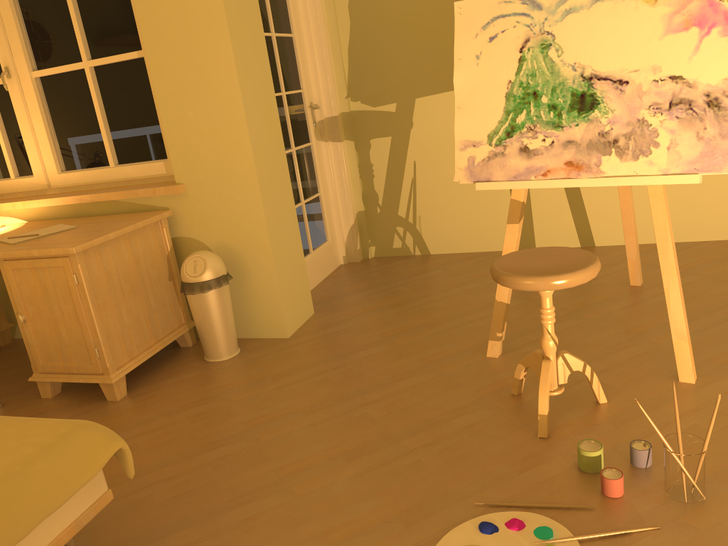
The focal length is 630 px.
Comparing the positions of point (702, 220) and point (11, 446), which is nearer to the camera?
point (11, 446)

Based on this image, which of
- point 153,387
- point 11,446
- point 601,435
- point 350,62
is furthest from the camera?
point 350,62

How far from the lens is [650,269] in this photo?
3.42 m

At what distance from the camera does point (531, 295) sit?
3.31m

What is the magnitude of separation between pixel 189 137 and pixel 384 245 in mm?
1760

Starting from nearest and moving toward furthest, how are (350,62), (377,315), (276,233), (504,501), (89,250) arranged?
(504,501)
(89,250)
(276,233)
(377,315)
(350,62)

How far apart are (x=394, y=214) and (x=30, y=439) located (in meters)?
3.00

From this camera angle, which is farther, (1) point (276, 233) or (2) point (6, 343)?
(2) point (6, 343)

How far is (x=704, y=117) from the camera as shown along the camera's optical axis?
6.79 feet

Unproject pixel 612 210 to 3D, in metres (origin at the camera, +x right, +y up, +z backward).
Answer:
(1.52, 0.38, -3.87)

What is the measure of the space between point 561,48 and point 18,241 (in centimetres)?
246

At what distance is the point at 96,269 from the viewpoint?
2740 millimetres

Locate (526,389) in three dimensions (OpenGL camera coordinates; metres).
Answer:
(0.61, -0.44, -2.38)

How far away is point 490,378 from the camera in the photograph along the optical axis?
251cm

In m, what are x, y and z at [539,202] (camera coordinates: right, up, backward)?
(1.11, 0.44, -3.99)

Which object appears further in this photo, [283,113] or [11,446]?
[283,113]

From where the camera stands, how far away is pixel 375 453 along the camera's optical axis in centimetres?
212

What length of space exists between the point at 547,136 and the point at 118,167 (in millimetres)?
2254

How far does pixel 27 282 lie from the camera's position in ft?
9.02

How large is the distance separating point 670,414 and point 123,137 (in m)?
2.87

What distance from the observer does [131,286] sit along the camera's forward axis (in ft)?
9.65

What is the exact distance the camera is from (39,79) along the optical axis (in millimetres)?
3403

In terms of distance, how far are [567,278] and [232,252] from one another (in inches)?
71.2
